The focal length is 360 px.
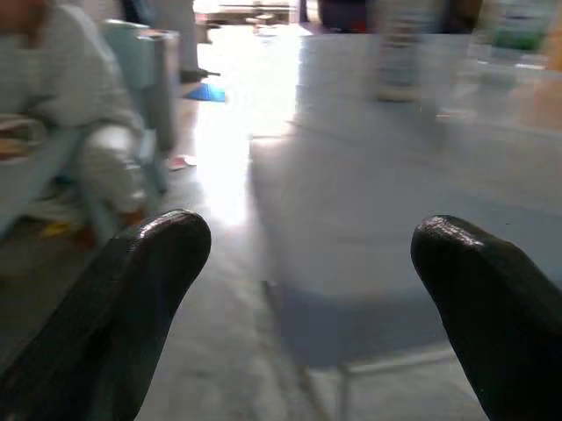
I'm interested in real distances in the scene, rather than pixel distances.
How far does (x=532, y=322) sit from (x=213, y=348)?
0.950 metres

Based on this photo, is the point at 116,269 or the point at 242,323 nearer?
the point at 116,269

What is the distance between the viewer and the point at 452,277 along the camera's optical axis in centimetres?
8.4

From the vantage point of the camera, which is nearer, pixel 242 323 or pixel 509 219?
pixel 509 219

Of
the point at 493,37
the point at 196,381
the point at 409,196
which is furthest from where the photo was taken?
the point at 196,381

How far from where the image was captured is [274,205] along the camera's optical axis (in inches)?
7.98

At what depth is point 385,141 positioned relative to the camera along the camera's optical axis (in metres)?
0.289

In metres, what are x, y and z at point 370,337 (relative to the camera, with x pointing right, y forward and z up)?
(0.036, 0.147, -0.052)

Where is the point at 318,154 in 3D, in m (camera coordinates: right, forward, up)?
(0.026, 0.263, 0.041)

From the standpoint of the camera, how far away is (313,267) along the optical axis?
0.159 m

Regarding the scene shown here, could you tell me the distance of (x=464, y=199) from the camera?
215 mm

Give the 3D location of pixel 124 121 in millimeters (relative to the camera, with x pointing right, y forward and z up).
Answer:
(-482, 1082, 270)

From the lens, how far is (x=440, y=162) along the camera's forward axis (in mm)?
259

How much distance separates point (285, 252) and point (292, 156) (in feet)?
0.350

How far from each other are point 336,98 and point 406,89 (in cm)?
7.2

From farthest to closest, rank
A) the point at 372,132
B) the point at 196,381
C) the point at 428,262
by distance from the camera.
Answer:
the point at 196,381
the point at 372,132
the point at 428,262

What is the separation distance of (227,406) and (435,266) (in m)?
0.866

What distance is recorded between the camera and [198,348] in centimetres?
91.9

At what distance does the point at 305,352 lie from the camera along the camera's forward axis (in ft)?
0.540

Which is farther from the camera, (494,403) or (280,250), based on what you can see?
(280,250)

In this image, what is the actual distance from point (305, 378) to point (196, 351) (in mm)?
284

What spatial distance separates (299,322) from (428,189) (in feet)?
0.405

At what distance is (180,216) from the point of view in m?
0.094
